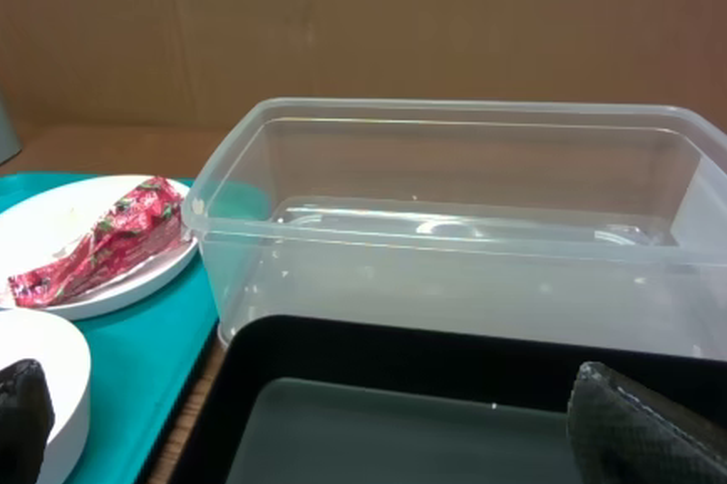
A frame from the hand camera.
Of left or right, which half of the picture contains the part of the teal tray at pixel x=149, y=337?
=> Left
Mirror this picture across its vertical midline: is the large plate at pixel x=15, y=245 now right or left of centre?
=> Right
